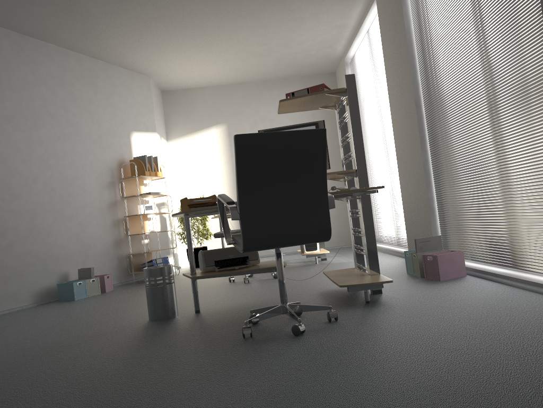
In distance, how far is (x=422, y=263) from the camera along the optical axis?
3785 millimetres

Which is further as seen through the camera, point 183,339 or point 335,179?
point 335,179

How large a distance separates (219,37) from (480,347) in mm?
5146

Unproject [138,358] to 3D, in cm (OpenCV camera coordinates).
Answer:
(-66, 77, 234)

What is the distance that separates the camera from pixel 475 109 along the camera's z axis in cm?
341

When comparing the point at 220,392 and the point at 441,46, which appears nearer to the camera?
the point at 220,392

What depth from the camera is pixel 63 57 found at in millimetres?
5744

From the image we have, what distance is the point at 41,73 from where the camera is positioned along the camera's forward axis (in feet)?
17.8

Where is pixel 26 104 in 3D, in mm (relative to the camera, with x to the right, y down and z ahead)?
(-2703, -1092, 5195)

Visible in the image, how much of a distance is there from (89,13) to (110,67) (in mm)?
1526

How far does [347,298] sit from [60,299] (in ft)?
11.2

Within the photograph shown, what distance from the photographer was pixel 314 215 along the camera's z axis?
8.17 ft

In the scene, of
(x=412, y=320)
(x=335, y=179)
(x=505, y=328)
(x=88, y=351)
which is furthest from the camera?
(x=335, y=179)

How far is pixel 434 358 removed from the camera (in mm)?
1810

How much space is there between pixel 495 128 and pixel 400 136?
1851 millimetres

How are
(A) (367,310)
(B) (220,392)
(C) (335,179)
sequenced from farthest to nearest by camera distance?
(C) (335,179) → (A) (367,310) → (B) (220,392)

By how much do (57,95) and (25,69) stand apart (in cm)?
45

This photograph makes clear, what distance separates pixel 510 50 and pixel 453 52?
82cm

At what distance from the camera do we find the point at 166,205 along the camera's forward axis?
7.26 m

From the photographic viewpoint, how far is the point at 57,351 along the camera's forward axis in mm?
2715

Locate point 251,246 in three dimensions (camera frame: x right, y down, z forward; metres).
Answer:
(-0.10, 0.22, 2.41)

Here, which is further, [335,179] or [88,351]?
[335,179]

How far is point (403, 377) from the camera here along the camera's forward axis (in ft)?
5.41
